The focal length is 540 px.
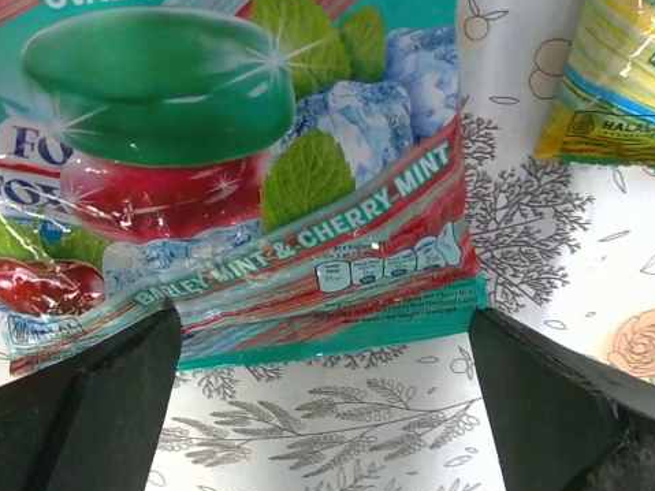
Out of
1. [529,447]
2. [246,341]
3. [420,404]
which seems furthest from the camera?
[420,404]

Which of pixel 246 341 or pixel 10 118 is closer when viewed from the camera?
pixel 10 118

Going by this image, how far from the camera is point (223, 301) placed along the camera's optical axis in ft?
0.473

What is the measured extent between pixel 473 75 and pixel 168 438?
142mm

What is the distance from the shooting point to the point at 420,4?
0.123 meters

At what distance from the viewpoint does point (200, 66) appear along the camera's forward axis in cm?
11.9

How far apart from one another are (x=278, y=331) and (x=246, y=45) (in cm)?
7.5

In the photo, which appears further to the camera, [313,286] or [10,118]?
[313,286]

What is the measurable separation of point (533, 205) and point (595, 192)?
0.018 meters

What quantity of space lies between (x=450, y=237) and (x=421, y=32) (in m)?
0.052

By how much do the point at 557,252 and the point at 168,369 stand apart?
11.5 centimetres

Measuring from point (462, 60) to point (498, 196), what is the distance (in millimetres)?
38

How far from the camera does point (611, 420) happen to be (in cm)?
7.5

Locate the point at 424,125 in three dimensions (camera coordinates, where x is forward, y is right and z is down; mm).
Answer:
(131, 24, -29)

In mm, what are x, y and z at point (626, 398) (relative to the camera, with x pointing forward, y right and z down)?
(80, 46, 23)

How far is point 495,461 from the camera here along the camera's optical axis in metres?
0.186

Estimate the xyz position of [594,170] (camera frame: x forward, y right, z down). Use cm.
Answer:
(14.9, 7.5, -2.1)

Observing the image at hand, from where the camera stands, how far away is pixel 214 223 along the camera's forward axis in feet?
0.439

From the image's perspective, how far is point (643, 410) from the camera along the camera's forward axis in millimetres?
74

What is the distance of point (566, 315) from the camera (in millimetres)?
166

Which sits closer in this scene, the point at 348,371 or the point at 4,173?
the point at 4,173

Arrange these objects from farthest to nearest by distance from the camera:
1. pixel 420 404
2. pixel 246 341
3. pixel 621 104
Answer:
pixel 420 404
pixel 246 341
pixel 621 104

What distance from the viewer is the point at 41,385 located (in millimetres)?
89
